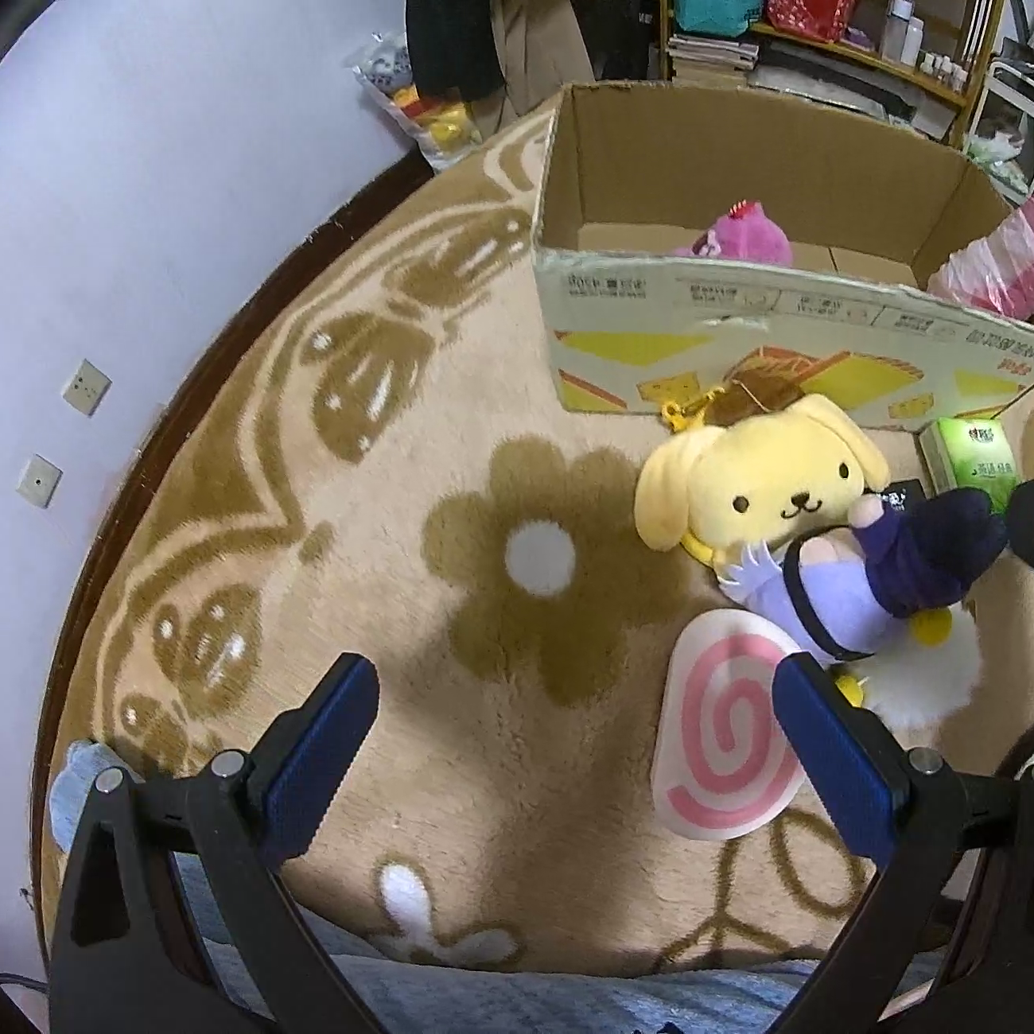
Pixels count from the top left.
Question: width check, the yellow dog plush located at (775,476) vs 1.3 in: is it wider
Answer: yes

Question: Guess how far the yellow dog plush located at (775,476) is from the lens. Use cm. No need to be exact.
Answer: 18

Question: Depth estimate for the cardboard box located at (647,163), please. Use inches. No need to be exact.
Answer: 9

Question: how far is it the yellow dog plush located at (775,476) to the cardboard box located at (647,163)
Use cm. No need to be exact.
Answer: 19

